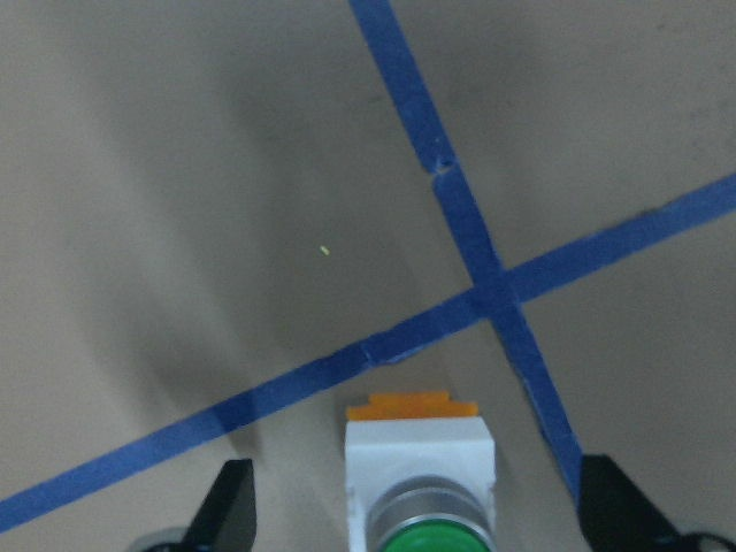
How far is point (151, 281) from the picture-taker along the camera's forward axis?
0.163m

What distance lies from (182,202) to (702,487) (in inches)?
7.38

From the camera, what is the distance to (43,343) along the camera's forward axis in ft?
0.545

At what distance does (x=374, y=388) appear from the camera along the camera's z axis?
167 millimetres

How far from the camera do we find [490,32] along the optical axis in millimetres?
152

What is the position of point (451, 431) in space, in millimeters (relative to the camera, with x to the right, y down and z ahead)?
(21, 43, 143)

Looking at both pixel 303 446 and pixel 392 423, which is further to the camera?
pixel 303 446

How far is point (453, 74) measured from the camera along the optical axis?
6.05 inches

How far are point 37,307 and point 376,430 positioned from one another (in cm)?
11.2

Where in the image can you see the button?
(419, 482)

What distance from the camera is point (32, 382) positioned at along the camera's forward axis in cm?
16.8

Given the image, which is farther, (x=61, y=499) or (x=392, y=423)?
(x=61, y=499)

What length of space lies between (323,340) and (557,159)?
8.9cm

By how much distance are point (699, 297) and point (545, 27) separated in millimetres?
93

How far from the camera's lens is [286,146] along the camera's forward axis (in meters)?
0.157

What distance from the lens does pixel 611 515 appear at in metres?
0.125

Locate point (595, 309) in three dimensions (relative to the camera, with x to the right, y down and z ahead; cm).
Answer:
(6.8, 1.1, 16.3)
